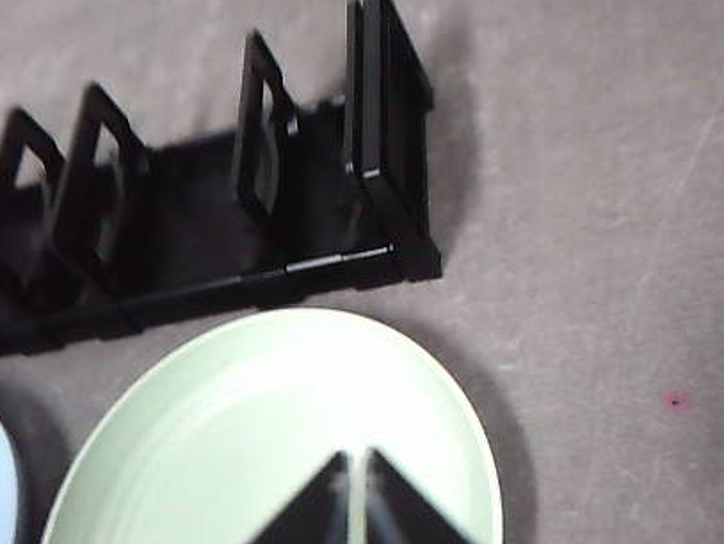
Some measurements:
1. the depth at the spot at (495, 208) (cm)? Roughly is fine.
38 cm
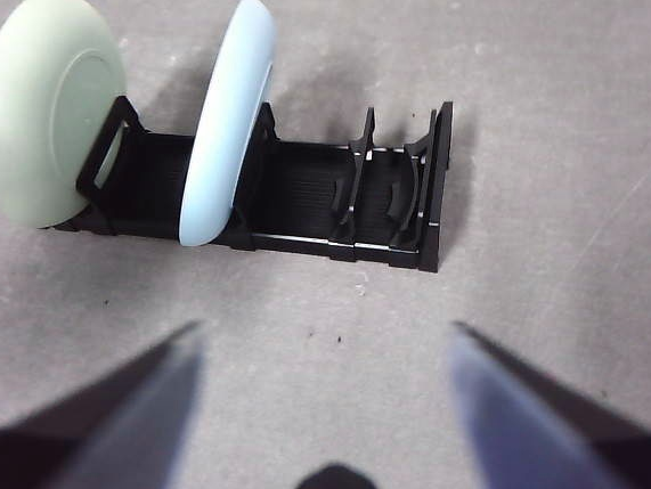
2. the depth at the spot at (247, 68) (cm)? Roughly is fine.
33 cm
